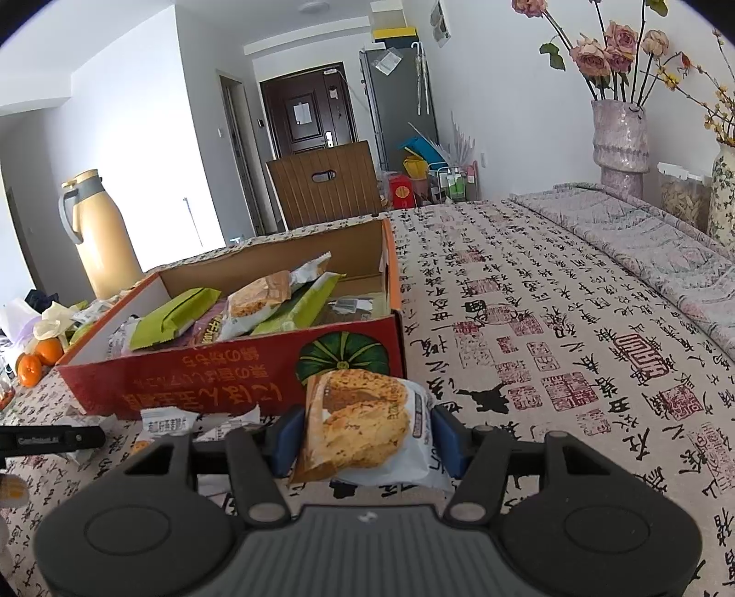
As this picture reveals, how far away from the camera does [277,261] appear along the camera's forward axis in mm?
404

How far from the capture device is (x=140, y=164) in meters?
2.226

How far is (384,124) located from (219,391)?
10.044 feet

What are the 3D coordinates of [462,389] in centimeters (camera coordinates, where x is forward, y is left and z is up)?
(22.9, -6.5, -4.0)

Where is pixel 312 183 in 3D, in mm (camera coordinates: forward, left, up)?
(1167, 209, 549)

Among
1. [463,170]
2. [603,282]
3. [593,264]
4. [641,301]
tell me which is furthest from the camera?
[463,170]

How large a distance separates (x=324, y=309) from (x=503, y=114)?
1.504 meters

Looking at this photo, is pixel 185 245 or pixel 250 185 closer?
pixel 185 245

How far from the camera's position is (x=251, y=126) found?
11.153 feet

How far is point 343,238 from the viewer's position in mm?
388

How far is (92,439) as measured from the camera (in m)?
0.182

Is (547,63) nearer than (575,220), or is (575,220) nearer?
(575,220)

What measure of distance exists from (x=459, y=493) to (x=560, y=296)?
30.7 cm

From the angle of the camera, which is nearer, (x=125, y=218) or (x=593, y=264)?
(x=593, y=264)

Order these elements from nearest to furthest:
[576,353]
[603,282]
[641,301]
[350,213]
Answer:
[576,353] < [641,301] < [603,282] < [350,213]

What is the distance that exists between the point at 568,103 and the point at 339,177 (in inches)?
33.94

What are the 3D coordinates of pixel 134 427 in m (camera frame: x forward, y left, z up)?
(0.246, 0.210, -0.086)

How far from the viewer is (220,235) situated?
265.9 cm

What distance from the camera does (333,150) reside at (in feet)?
3.833

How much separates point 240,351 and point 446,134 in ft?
9.094

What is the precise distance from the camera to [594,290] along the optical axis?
303 mm

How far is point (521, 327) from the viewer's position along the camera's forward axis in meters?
0.275

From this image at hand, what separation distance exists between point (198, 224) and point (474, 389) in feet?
9.762
